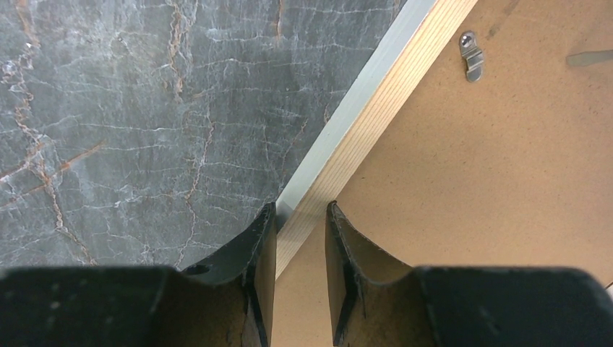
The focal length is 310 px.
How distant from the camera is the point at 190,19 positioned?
4.47 inches

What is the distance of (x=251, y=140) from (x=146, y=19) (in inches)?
2.38

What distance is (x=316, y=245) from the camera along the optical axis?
0.170m

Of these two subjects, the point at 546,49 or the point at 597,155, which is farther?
the point at 597,155

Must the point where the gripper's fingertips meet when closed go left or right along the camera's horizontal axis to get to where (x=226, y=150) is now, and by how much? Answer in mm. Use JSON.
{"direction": "left", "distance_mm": 34}

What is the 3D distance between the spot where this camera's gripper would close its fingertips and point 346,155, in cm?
3.4

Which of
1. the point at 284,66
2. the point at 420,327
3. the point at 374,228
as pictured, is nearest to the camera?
the point at 420,327

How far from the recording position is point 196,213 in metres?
0.155

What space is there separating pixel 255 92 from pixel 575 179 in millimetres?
203

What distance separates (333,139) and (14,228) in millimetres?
145

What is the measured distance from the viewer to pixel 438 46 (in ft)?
0.406

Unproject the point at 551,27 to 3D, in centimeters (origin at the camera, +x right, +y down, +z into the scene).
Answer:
(11.1, -6.6, 13.9)

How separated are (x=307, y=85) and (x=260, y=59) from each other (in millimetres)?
23

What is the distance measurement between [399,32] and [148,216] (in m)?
0.139

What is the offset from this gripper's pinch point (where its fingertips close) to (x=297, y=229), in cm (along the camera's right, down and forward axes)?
(-0.2, 1.0, 0.4)

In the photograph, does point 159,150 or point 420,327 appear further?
point 159,150

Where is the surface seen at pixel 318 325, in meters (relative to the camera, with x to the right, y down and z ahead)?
(0.009, 0.099, 0.205)

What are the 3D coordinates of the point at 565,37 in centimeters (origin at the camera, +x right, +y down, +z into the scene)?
(12.0, -6.3, 14.3)

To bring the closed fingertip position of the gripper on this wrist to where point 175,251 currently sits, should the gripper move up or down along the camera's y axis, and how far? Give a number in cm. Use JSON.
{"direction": "down", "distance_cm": 2.3}

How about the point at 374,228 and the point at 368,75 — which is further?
the point at 374,228

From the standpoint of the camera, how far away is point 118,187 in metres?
0.138

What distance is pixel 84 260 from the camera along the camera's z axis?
0.500 ft

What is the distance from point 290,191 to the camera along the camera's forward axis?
0.149 metres

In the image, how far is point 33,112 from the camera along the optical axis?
0.381ft

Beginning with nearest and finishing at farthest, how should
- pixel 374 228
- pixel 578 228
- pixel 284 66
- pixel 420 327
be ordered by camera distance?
pixel 420 327 < pixel 284 66 < pixel 374 228 < pixel 578 228

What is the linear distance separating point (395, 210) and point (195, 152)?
0.107 m

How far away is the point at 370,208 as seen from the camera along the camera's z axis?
0.164 m
